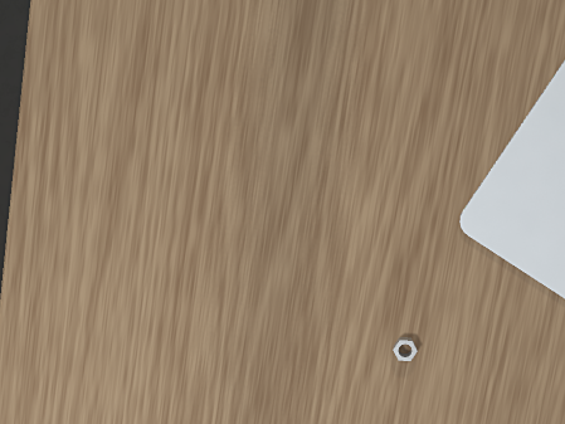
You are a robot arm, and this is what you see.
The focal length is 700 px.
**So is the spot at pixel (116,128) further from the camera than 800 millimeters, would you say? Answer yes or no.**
No.

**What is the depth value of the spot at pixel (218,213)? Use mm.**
Roughly 431 millimeters from the viewpoint.

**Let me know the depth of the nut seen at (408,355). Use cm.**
The nut seen at (408,355) sits about 42.0 centimeters away.

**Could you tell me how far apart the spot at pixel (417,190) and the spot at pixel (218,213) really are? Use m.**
It comes to 0.122 meters.

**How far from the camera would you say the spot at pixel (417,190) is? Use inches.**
Its depth is about 16.2 inches.

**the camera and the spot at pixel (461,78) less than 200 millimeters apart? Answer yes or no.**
No.

